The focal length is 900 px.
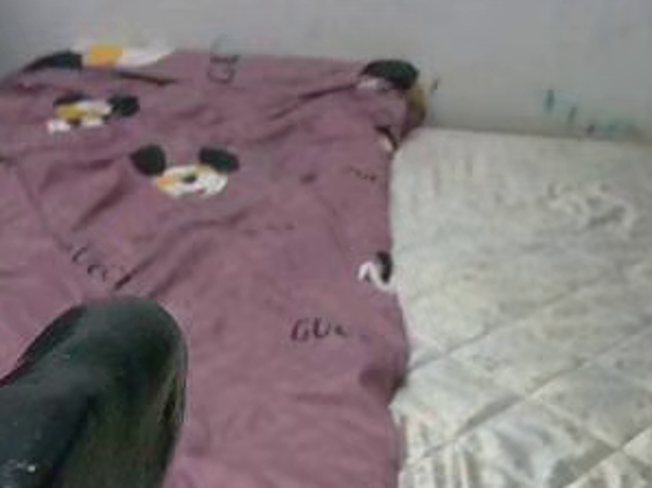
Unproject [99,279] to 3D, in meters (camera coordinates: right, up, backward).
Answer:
(-0.215, -0.035, -0.872)

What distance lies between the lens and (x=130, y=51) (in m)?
1.340

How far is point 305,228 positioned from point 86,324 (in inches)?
34.91

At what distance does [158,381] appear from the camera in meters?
0.092

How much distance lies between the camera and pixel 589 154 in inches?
50.42

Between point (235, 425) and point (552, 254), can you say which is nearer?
point (235, 425)

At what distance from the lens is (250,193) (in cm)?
104.9

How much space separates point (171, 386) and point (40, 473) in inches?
1.32

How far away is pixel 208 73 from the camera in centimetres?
130.5

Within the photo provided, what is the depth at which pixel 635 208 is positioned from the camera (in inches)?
43.88

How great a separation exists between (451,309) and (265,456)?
1.002 feet

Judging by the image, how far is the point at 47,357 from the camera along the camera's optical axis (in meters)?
0.084

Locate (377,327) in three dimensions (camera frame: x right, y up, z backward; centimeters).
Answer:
(4.6, -7.5, -78.8)

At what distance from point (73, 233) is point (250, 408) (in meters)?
0.354

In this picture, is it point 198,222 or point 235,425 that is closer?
point 235,425

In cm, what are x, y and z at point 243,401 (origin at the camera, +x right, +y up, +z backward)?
(-6.4, -12.5, -70.3)

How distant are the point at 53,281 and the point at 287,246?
23.1 centimetres

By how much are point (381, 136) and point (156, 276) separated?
1.526 ft

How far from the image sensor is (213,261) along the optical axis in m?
0.908

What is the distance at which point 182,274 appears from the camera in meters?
0.886
